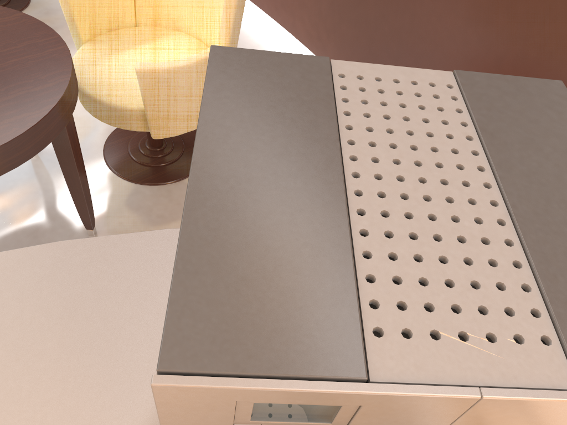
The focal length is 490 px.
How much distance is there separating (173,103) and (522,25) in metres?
1.22

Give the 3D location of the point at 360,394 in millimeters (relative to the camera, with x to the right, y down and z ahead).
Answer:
(31, 74, 199)

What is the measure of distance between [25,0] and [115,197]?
5.77ft

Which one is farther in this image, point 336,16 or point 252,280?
point 336,16

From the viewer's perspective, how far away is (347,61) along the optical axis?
1.18 feet

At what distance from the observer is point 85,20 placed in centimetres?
198

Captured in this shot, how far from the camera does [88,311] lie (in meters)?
0.57

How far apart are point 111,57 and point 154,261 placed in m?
1.60

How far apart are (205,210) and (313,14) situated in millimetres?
2694

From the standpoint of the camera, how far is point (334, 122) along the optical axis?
0.31m

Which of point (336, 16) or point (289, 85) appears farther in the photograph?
point (336, 16)

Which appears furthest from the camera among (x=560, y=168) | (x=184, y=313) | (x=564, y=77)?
(x=564, y=77)

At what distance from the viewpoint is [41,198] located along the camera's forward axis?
2.05m

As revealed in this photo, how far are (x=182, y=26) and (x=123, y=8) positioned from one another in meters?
0.25

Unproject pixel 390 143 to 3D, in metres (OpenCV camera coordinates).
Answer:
(0.07, -0.04, 0.30)

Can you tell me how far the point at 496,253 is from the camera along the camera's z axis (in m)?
0.26

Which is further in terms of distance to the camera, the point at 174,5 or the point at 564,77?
the point at 174,5

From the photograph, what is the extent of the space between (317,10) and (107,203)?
5.00 feet

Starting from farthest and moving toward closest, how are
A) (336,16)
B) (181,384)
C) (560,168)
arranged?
1. (336,16)
2. (560,168)
3. (181,384)

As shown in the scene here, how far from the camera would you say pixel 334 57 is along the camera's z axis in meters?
2.68

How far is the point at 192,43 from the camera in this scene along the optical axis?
2105 mm

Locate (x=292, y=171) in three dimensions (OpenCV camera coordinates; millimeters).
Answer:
(5, -23, 277)

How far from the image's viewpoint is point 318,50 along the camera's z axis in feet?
9.14
